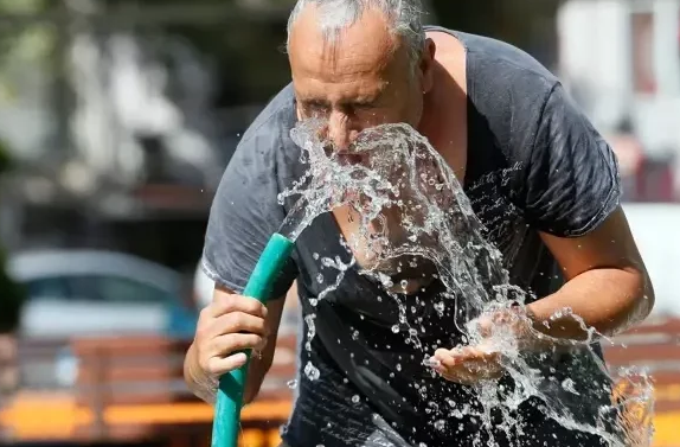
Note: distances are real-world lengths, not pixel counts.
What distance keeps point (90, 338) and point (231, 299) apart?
9520mm

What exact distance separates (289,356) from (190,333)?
9560 mm

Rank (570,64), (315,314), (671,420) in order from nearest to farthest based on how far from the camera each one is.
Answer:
(315,314) < (671,420) < (570,64)

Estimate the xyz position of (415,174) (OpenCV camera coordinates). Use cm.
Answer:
(13, -8, 531)

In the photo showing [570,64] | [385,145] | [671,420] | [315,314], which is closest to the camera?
[385,145]

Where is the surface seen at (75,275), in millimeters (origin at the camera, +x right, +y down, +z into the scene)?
(-2527, 497, 28998)

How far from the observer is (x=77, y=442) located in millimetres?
13438

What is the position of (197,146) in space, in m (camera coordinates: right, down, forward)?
(-2.01, -1.09, 42.85)

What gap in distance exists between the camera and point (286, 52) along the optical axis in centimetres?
532

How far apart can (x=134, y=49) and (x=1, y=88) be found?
7.44 ft

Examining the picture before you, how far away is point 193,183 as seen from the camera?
138ft

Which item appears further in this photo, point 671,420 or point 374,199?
point 671,420

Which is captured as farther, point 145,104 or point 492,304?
point 145,104

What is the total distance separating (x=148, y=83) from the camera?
44.9m

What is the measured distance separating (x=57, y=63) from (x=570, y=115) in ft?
129

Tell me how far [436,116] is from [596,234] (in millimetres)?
357

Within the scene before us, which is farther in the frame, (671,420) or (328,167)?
(671,420)

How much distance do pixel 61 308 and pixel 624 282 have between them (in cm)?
2322

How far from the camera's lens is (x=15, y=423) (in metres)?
14.3

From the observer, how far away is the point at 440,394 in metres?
5.76

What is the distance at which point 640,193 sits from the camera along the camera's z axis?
108ft

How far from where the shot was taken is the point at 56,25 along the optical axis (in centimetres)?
4251

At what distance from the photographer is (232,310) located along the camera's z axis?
211 inches
